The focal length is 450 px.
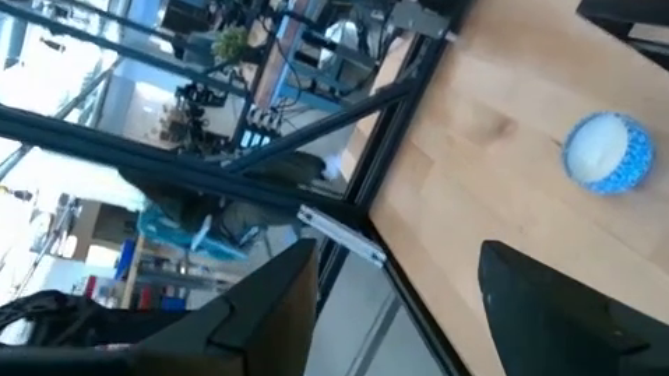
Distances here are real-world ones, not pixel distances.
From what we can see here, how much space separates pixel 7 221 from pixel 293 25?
140.10 inches

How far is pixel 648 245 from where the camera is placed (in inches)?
12.17

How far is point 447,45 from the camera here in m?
0.634

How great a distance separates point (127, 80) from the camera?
11.796ft

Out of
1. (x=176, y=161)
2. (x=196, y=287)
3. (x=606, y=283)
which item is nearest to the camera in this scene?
(x=606, y=283)

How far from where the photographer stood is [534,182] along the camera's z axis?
423 mm

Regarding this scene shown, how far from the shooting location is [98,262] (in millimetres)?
4389

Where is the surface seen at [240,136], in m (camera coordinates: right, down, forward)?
(-0.409, -0.228, 2.036)

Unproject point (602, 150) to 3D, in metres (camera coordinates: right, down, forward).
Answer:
(0.203, -0.029, 0.329)

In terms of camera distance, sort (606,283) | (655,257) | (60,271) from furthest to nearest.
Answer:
(60,271)
(606,283)
(655,257)

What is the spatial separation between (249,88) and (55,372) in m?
2.077

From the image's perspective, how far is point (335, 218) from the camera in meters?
0.715

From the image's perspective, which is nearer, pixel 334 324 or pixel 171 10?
pixel 334 324

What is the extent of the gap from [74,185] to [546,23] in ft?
14.949

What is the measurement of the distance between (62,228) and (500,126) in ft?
15.083

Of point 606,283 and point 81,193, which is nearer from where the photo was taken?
point 606,283

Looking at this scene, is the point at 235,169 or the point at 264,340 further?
the point at 235,169

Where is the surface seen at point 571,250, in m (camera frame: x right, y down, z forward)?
(0.198, 0.052, 0.367)

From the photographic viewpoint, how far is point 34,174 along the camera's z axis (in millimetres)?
4106

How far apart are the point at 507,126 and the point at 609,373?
0.455 meters

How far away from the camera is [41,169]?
13.564ft

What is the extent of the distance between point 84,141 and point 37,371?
2.026 feet

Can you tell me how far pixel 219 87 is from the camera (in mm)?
2048
